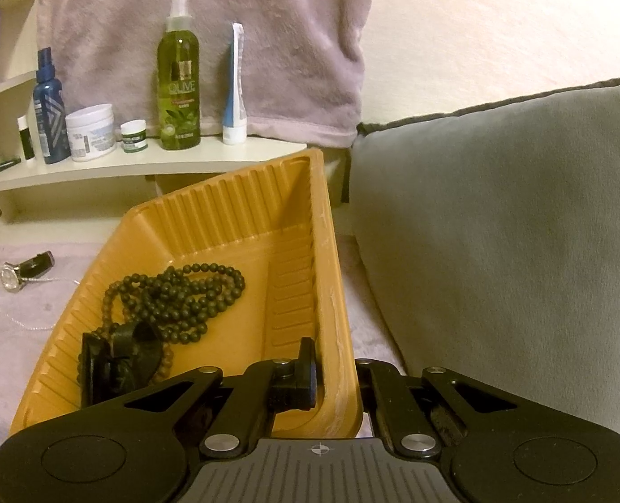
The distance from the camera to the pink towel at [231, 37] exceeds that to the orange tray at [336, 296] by 7.2 inches.
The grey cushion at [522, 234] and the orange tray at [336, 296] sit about 4.9 inches from each other.
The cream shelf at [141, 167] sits 12.5 inches from the camera.
